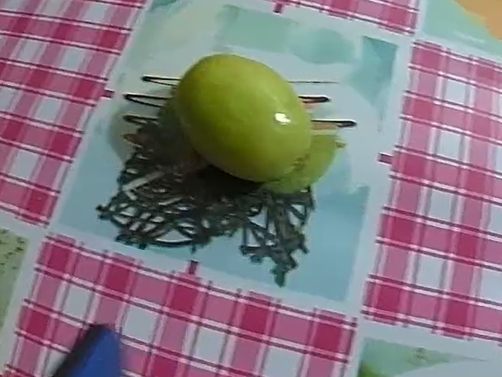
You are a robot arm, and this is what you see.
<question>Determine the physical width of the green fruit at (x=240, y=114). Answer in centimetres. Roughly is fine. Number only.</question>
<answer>5</answer>
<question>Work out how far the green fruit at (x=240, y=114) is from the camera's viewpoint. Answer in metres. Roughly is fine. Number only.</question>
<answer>0.16</answer>
